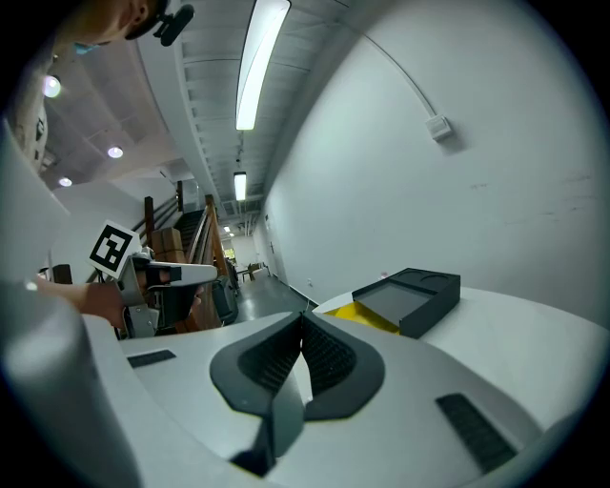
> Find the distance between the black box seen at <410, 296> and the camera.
approx. 0.31 m
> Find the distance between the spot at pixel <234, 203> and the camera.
approx. 3.61 m
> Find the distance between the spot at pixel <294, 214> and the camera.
approx. 1.98 m
